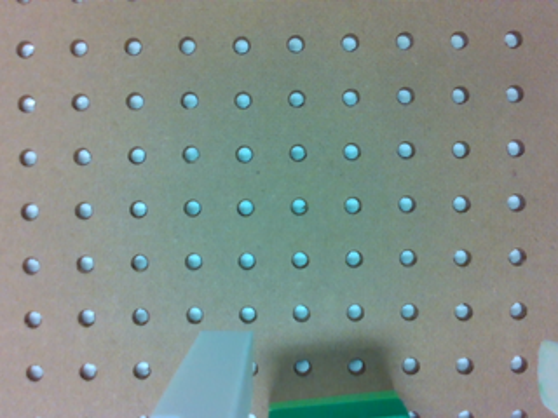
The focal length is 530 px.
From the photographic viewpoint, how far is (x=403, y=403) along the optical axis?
0.237 metres

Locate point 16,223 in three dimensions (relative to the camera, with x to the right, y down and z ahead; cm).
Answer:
(-12.4, 0.7, 25.3)

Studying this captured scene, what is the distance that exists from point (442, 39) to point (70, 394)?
9.49 inches

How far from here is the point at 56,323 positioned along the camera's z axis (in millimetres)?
254

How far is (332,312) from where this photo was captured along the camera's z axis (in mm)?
253

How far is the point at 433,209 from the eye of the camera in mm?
252

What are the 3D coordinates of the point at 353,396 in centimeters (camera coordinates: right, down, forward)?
(3.4, 8.8, 25.1)

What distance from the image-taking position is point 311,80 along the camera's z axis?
9.88 inches

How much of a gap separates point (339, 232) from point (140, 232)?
0.308 feet

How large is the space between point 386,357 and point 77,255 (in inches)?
6.03

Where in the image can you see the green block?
(339, 406)

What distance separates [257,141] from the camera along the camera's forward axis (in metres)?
0.251

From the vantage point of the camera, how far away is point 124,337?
25.4 centimetres

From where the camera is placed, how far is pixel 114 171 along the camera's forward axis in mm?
252

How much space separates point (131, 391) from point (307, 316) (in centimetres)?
9.0
